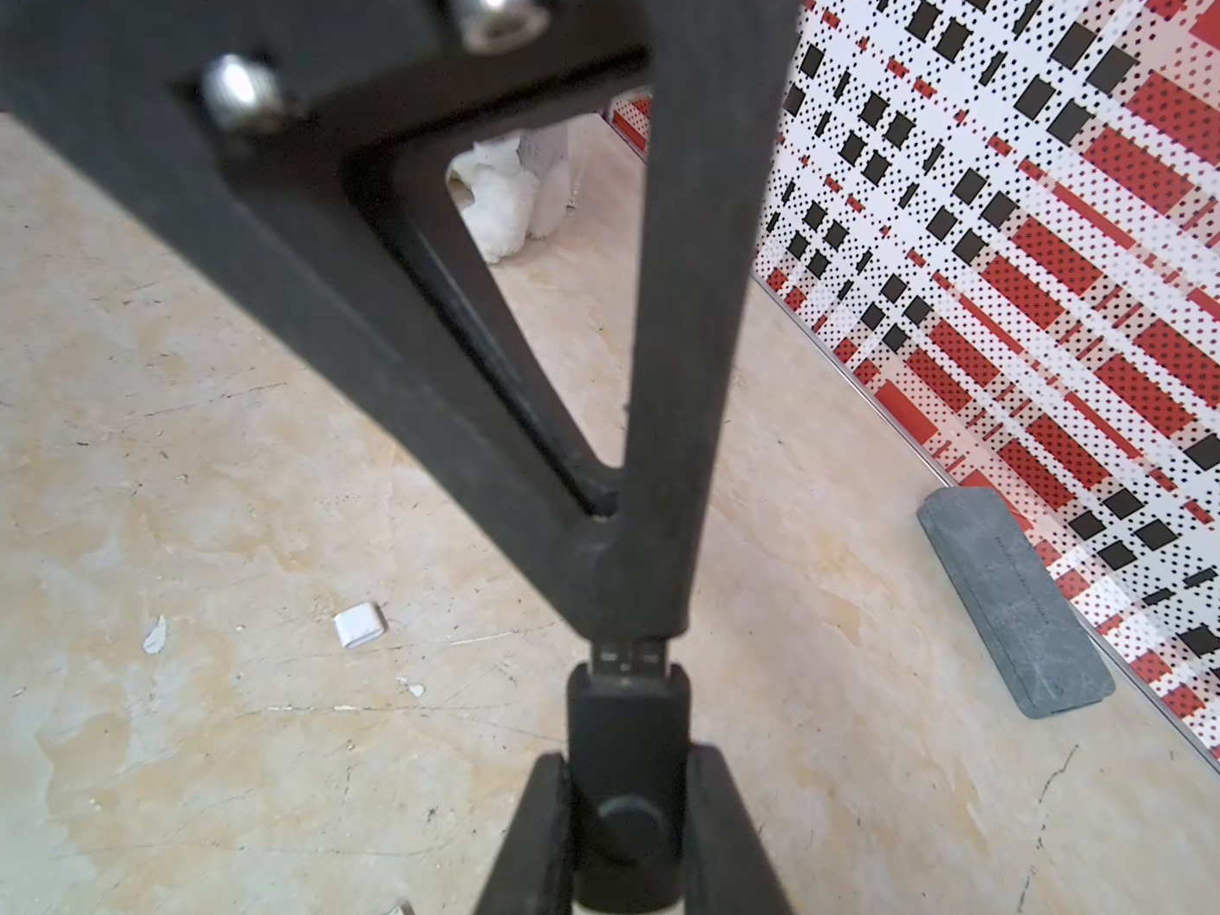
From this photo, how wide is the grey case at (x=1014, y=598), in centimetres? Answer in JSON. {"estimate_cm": 6.9}
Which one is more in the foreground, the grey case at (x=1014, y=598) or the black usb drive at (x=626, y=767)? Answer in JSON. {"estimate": "black usb drive"}
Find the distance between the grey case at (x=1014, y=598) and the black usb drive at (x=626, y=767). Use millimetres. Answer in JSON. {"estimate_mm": 437}
